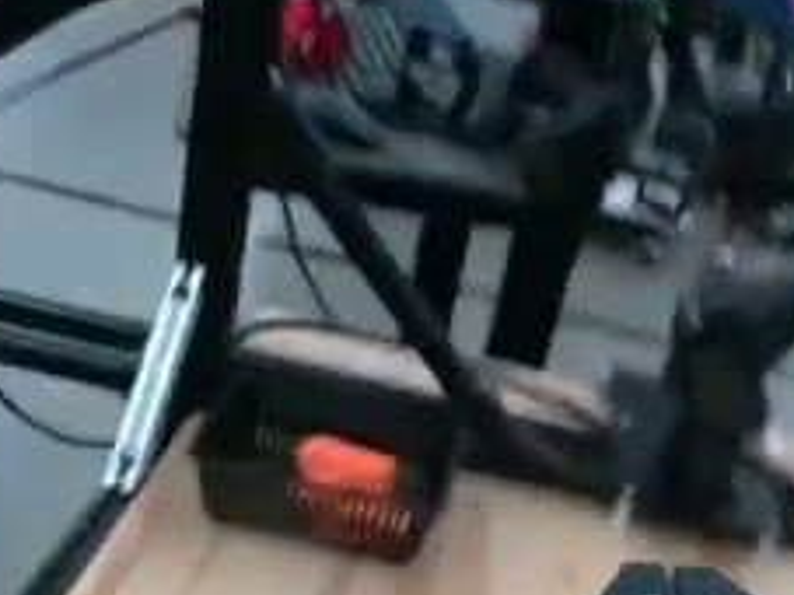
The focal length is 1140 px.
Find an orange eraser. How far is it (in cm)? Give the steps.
Position in the image: (341, 467)
Endpoints: (297, 458), (398, 471)
Span in pixels = sqrt((398 - 297)^2 + (471 - 458)^2) = 102 px
Real span ≈ 6.2 cm
Depth = focal length * real span / span in pixels = 1140 * 6.2 / 102 = 69.3 cm
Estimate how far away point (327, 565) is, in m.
0.680
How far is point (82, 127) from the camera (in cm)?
352.3
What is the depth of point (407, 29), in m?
1.478
